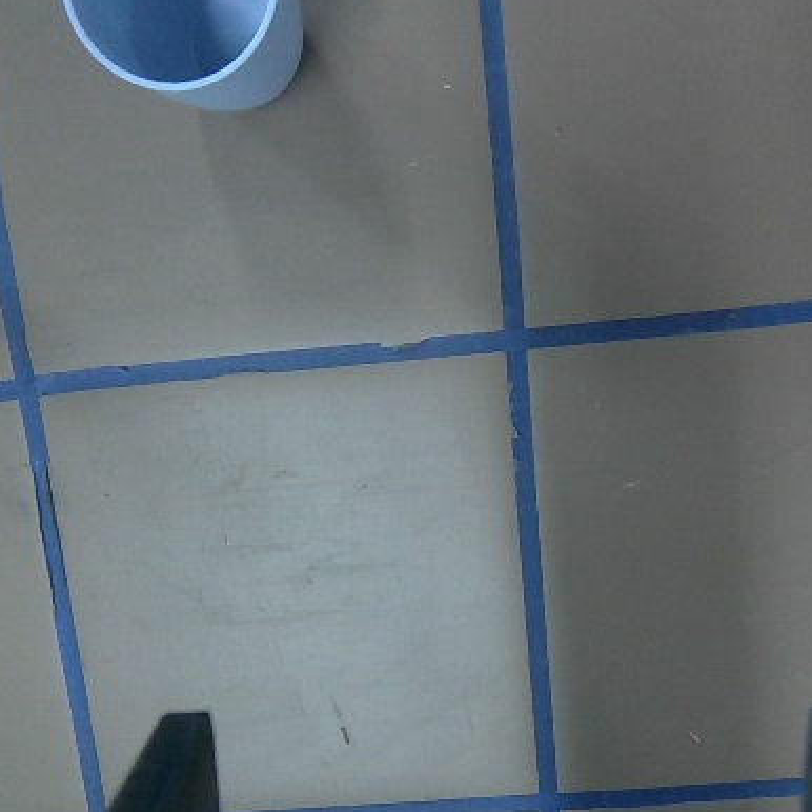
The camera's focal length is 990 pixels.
<question>What lateral offset separates the cup near [213, 41] from the gripper's fingertips, in mm?</question>
<answer>Left by 119 mm.</answer>
<question>Teleop check — nudging the hand 580 mm forward, would it still be short of the cup near [213, 41]? Write 1 for yes and 0 for no.</question>
<answer>0</answer>
